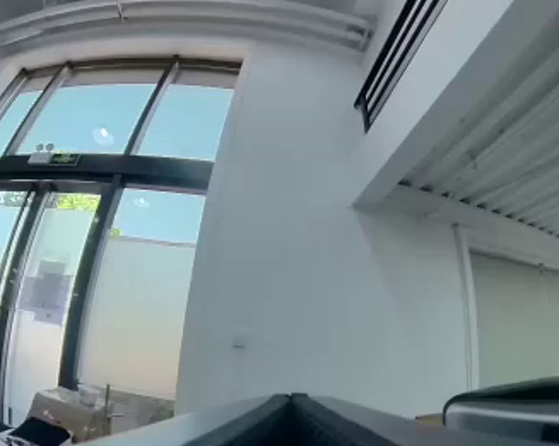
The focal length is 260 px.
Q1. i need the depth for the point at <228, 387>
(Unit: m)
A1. Approximately 1.4 m

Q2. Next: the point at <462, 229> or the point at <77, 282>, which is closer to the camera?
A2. The point at <77, 282>

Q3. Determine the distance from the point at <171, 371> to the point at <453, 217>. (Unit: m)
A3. Approximately 2.8 m

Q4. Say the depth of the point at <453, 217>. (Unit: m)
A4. Approximately 2.2 m

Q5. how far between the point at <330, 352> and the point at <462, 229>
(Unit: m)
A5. Approximately 1.8 m

